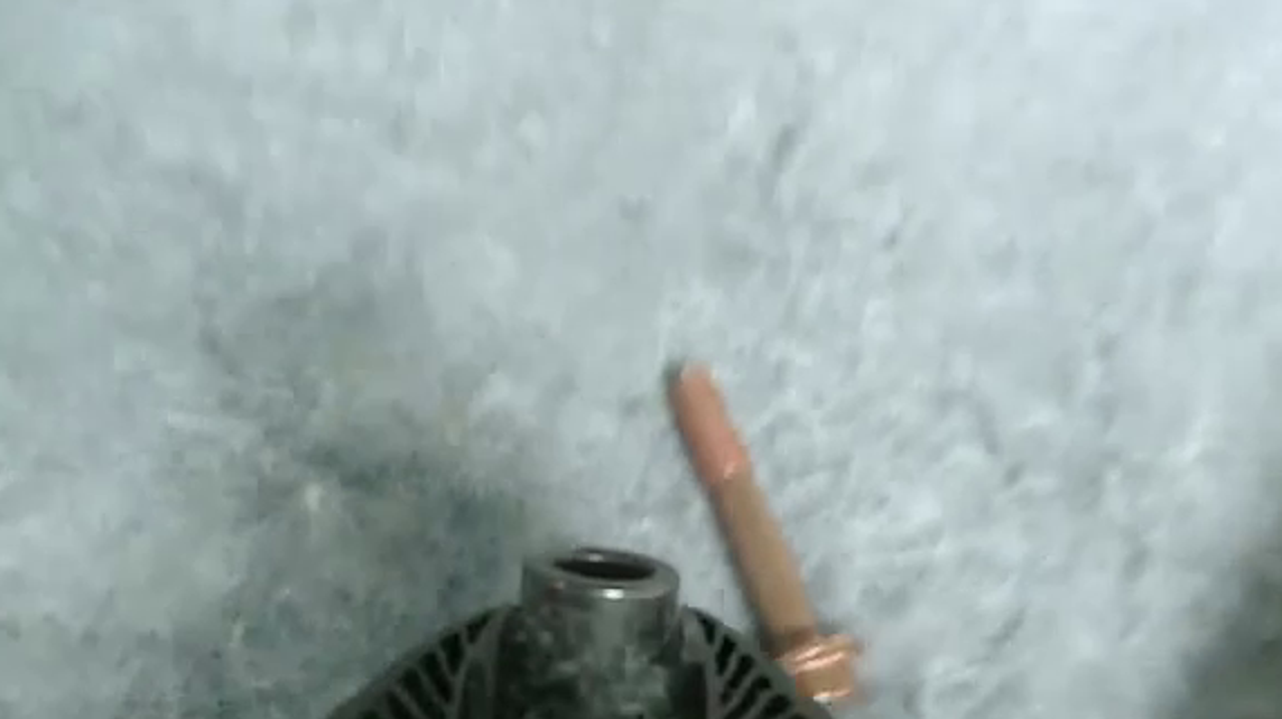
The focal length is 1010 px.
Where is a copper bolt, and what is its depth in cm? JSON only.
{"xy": [819, 659], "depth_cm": 17.2}
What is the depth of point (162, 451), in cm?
19.8
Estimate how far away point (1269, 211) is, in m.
0.236
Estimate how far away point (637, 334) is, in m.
0.214
